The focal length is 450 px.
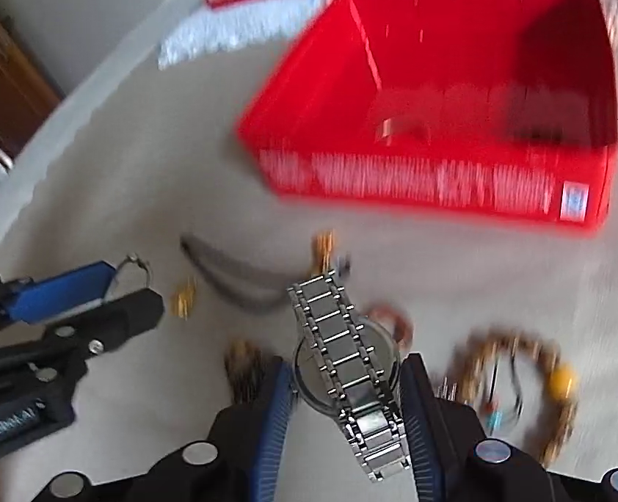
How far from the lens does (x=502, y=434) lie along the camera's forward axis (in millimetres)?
198

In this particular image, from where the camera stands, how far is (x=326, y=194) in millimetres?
320

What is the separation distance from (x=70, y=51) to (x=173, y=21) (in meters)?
0.782

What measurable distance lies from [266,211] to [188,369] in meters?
0.134

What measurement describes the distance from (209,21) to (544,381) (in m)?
0.605

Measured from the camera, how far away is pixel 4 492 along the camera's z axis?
0.295 metres

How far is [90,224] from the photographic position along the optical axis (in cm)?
44.6

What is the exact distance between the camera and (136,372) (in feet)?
1.017

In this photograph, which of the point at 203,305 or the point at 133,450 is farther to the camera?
the point at 203,305

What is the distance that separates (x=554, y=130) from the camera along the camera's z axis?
0.288 m

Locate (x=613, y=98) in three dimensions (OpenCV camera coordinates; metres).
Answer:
(0.174, -0.089, 0.207)

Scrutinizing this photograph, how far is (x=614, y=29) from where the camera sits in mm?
304

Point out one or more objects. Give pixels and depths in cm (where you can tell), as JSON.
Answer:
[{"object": "wooden bead bracelet", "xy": [528, 390]}, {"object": "steel-link watch", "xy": [345, 362], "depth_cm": 12.3}]

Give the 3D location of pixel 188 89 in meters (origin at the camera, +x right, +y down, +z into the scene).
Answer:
(-0.155, -0.202, 0.530)

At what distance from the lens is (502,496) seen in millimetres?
62

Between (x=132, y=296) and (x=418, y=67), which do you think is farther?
(x=418, y=67)

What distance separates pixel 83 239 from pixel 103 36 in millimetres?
1020

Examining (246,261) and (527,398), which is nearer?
(527,398)
